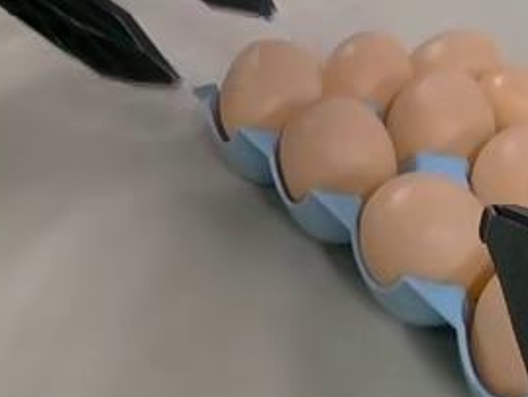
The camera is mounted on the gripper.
The egg at column 334, row 148 is approximately 1.6 inches in width.
The image puts the egg at column 334, row 148 at a depth of 11.2 inches.
